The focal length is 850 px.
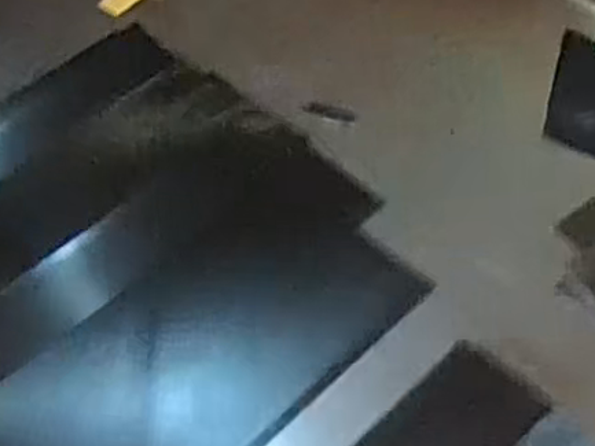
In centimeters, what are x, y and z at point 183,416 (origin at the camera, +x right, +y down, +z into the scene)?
(-7.1, 12.1, 52.8)

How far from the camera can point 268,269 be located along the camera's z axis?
23.61 inches

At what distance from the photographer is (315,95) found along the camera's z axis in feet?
2.344

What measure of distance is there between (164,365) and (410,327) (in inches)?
6.60

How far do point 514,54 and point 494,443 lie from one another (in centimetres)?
36.6

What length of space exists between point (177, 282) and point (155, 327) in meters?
0.039

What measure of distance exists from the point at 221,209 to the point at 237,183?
0.095 ft

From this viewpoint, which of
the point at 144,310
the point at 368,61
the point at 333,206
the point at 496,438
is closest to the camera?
the point at 496,438

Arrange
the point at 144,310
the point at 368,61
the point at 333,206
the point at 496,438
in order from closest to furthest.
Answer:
the point at 496,438 → the point at 144,310 → the point at 333,206 → the point at 368,61

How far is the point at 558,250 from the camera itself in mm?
628

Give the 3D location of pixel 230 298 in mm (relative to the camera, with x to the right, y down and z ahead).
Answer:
(-46, 52, 583)

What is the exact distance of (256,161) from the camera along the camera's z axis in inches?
26.09

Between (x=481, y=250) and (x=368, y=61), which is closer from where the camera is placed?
(x=481, y=250)

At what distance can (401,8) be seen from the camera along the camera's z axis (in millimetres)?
776

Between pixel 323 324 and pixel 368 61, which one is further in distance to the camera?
pixel 368 61

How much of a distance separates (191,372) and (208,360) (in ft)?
0.045

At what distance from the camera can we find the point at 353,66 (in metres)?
0.737

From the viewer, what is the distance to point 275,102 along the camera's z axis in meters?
0.711

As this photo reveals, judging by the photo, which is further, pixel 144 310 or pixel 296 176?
pixel 296 176

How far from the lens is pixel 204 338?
1.845 feet

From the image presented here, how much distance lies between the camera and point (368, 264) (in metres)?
0.611

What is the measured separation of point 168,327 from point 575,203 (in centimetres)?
31.7

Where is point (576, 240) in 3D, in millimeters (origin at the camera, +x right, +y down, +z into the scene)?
(201, 13, 633)
